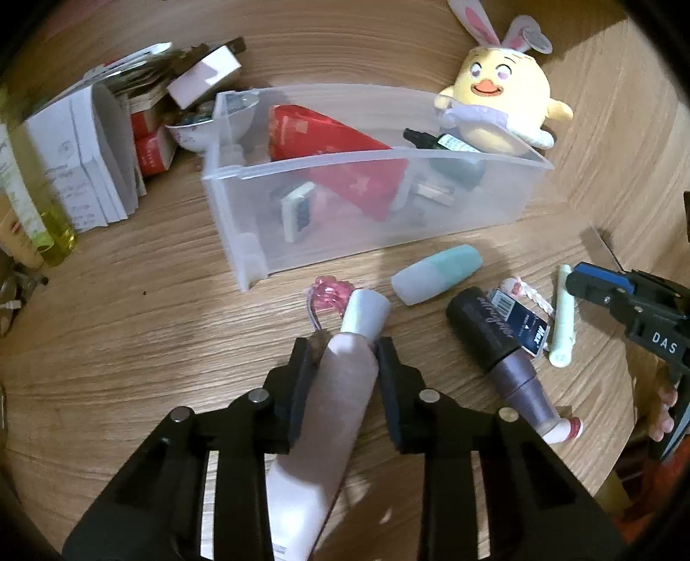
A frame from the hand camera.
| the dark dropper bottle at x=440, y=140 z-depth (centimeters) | 22.2 |
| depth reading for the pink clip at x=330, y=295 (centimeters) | 15.1 |
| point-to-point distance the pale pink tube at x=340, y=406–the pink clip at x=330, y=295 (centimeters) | 6.9 |
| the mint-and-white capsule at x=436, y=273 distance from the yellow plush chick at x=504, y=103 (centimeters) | 27.8 |
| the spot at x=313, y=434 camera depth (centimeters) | 8.7 |
